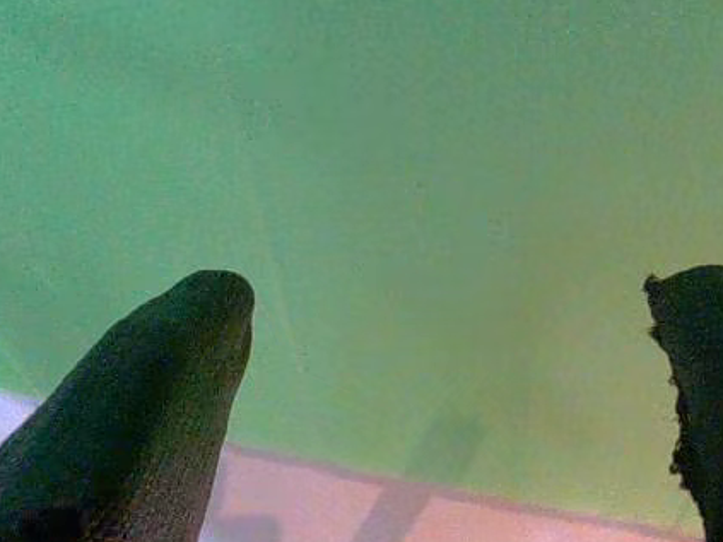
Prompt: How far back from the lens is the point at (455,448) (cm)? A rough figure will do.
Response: About 21 centimetres.

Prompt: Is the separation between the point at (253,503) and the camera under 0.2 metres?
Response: No

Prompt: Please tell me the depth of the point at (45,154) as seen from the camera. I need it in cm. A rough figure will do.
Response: The point at (45,154) sits about 17 centimetres away.

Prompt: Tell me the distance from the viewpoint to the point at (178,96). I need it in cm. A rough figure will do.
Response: Approximately 15 centimetres.

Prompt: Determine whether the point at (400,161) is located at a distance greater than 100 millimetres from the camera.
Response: Yes

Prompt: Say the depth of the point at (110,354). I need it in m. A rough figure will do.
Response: It's about 0.08 metres away.

